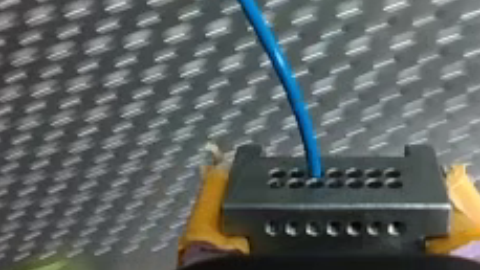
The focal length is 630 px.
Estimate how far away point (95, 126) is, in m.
0.333
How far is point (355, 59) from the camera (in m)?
0.286
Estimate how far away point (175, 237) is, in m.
0.392
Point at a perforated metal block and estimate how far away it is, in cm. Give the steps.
Location: (374, 208)
Edges: (225, 198), (447, 198)
Size in the image = 447 - 225 = 222 px
Physical size ≈ 4.0 cm
Depth = focal length · physical size / size in the image = 630 · 4.0 / 222 = 11.4 cm
